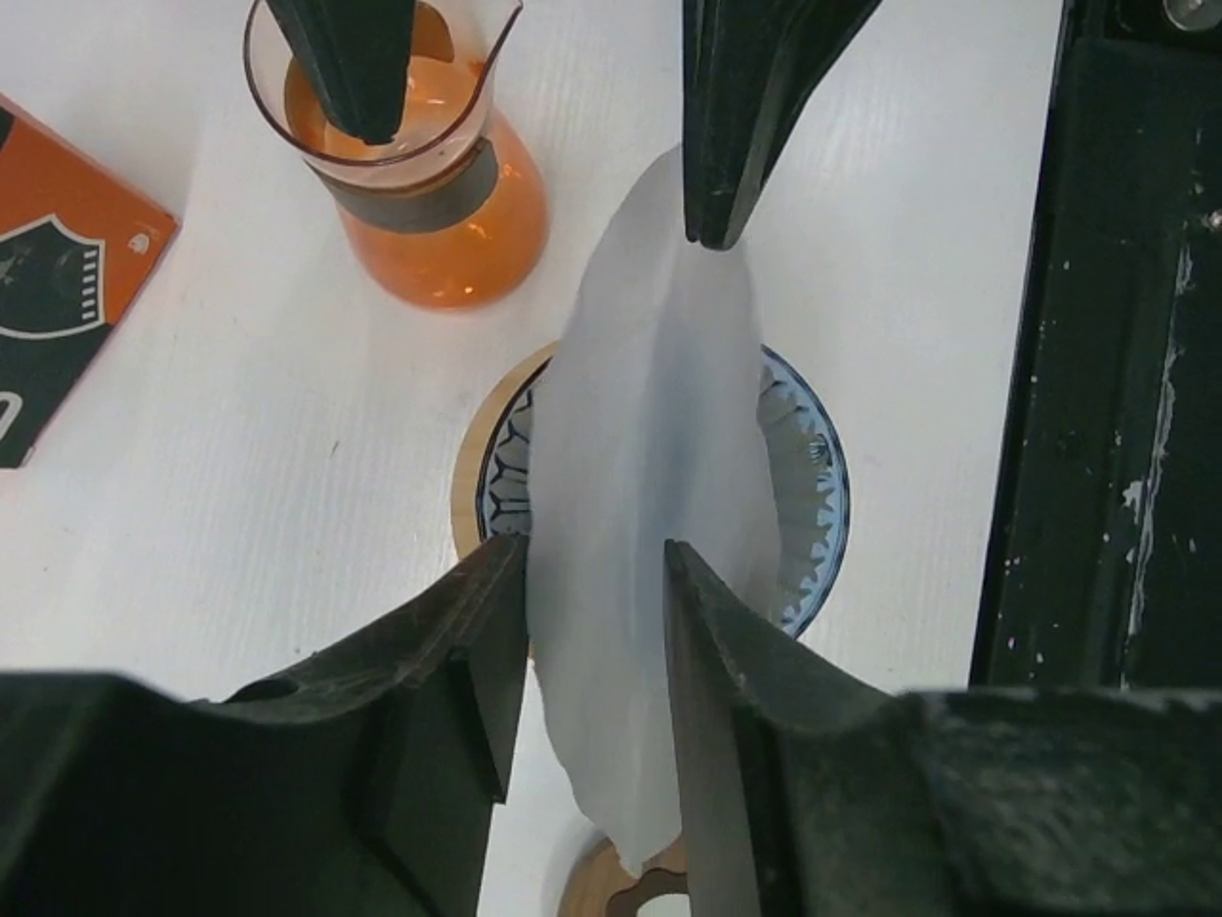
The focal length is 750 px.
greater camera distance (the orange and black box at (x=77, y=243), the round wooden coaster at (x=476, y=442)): The orange and black box.
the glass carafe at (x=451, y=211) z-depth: 26 centimeters.
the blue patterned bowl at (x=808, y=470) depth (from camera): 20 centimeters.
